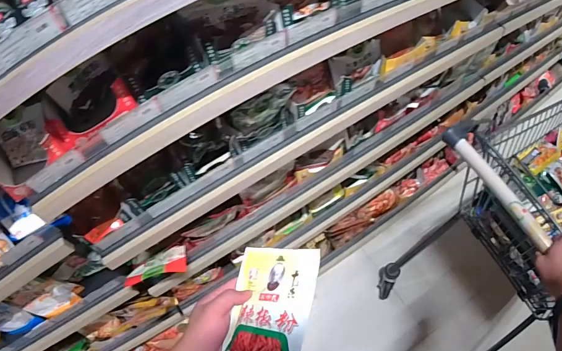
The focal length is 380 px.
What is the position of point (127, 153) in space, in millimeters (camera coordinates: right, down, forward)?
(-227, -34, 532)

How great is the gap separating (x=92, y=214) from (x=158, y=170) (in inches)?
6.15

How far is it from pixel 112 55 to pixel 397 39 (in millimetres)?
597

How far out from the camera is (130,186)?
0.687 meters

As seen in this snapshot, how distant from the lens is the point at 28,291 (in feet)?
2.078

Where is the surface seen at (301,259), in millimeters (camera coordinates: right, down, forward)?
(25, 98, 439)

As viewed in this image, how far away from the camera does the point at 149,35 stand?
562 mm

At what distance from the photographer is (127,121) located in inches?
20.19

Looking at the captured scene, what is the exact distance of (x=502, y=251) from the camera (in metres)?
0.986

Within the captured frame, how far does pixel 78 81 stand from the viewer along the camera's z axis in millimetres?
507

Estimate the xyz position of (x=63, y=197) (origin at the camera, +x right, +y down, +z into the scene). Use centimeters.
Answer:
(-32.7, 3.1, 50.6)

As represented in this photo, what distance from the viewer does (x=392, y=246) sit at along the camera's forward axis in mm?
1577

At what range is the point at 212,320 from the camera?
420mm

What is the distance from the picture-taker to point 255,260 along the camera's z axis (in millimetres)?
471
